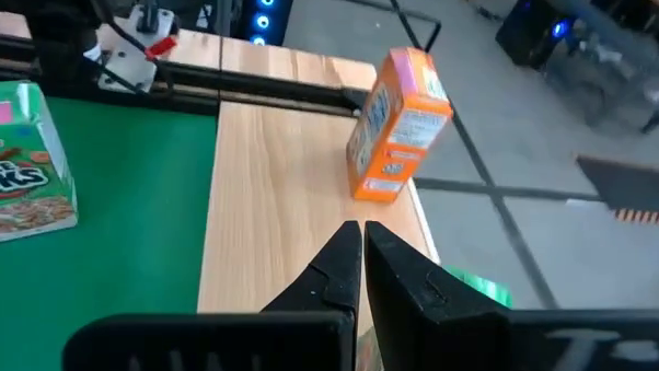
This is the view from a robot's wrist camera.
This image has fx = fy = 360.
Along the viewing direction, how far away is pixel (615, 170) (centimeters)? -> Maybe 217.4 cm.
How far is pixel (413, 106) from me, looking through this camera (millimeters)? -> Depth: 259 mm.
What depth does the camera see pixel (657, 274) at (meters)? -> Roughly 1.666 m.
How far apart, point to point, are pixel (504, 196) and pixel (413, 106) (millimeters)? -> approx 1700 mm
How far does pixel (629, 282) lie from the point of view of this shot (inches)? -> Approximately 62.3 in.
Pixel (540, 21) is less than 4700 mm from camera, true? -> Yep
